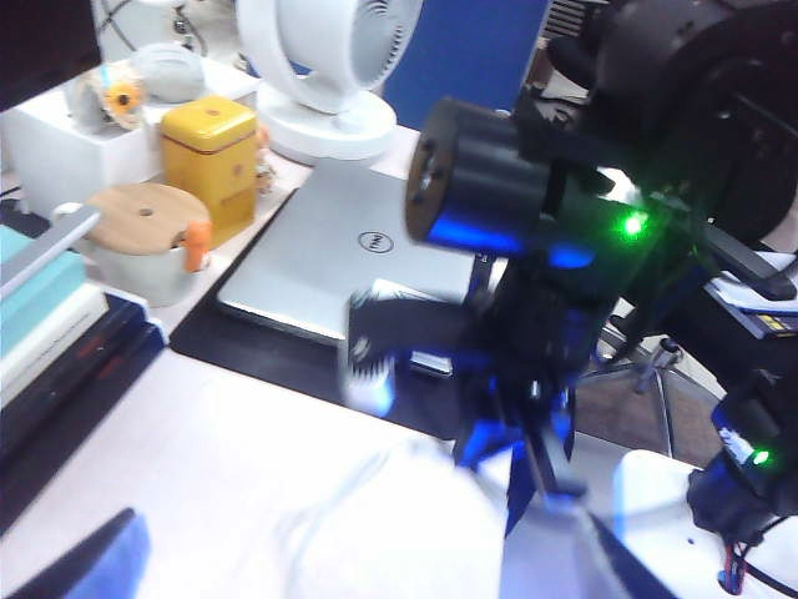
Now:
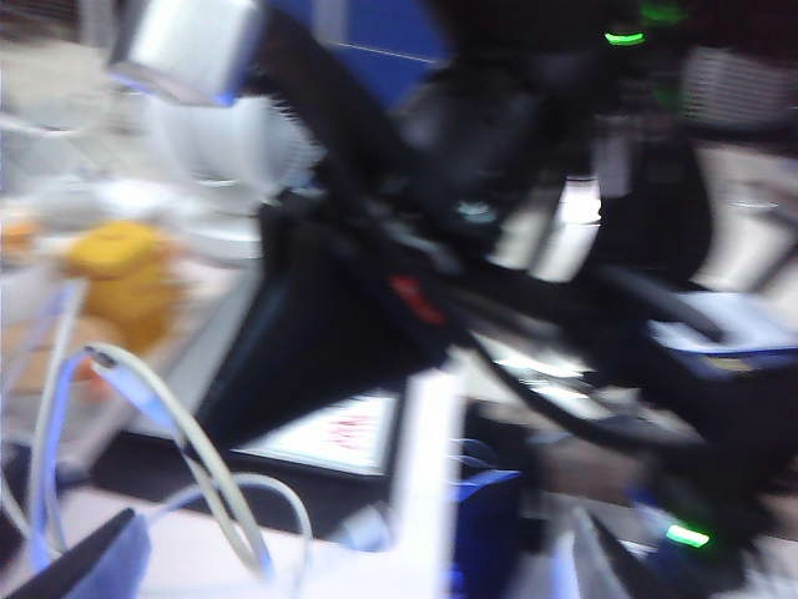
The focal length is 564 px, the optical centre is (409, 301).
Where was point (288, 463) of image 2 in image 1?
hidden
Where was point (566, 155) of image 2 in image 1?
moved
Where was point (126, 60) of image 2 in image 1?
moved
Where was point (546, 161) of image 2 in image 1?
moved
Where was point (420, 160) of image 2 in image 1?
moved
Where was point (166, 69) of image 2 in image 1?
moved
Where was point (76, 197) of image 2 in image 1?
[174, 66]
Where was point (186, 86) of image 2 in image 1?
moved
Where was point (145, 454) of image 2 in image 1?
[232, 328]
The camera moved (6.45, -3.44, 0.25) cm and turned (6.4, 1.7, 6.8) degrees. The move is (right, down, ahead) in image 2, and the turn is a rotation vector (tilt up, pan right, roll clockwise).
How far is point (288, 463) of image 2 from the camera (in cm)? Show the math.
In image 1: hidden, so can't triangulate
Estimated depth ~ 50.9 cm
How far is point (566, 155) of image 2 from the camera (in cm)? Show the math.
In image 1: it moved, so can't triangulate
Estimated depth ~ 19.1 cm
